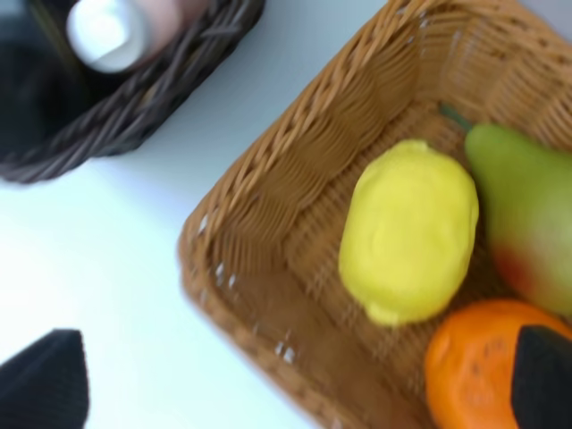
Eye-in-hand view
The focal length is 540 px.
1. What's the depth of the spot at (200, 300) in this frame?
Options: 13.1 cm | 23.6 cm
23.6 cm
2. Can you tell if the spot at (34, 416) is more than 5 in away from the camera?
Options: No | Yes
No
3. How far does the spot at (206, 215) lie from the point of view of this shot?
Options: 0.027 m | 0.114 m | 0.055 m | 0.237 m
0.237 m
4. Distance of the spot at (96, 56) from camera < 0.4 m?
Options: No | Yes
Yes
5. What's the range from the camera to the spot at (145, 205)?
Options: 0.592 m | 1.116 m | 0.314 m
0.314 m
